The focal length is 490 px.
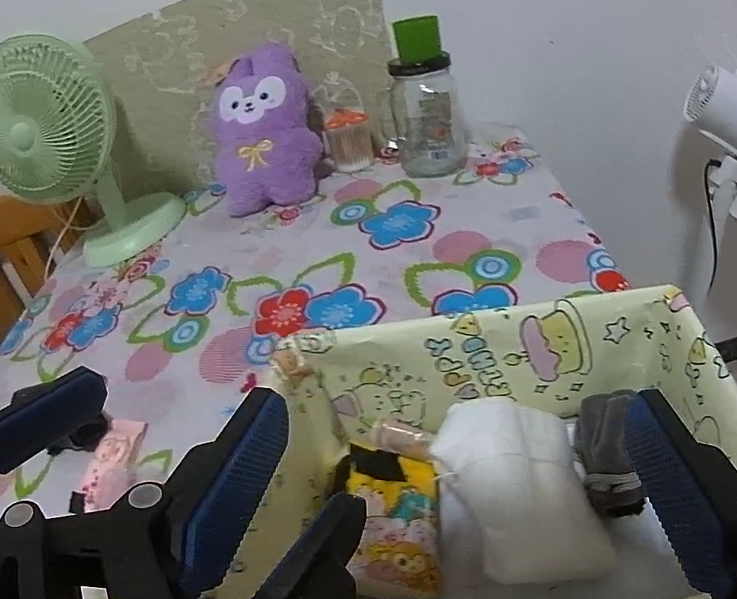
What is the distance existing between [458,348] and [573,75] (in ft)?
1.887

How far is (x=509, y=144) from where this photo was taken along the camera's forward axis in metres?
0.594

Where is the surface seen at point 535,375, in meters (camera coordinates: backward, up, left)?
(-0.228, -0.038, -0.080)

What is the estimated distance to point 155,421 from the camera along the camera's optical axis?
13.80 inches

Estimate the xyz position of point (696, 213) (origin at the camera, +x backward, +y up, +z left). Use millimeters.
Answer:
(-735, 151, -592)

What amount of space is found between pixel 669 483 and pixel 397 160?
0.590m

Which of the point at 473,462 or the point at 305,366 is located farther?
the point at 305,366

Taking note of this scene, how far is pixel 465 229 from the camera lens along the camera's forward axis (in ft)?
1.501

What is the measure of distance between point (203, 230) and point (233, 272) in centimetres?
14.0

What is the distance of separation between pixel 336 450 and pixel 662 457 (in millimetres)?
186

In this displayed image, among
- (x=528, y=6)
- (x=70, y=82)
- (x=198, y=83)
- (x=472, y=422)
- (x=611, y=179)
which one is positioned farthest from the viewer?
(x=611, y=179)

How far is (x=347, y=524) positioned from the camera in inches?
4.20

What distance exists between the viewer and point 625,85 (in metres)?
0.609

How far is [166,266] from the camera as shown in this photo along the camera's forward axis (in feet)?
1.796

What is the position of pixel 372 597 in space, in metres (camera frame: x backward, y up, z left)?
(-0.207, -0.144, 0.004)

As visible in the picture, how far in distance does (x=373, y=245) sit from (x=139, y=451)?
28.5 centimetres

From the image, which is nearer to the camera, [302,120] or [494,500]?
[494,500]

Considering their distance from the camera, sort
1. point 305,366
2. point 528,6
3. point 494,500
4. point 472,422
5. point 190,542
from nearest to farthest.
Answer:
point 190,542 → point 494,500 → point 472,422 → point 305,366 → point 528,6

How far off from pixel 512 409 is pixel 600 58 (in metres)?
0.610

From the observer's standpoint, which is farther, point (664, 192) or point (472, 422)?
point (664, 192)

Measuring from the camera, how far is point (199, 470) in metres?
0.088

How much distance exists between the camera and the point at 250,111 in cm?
55.9

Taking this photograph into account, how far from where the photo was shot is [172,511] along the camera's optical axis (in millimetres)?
77
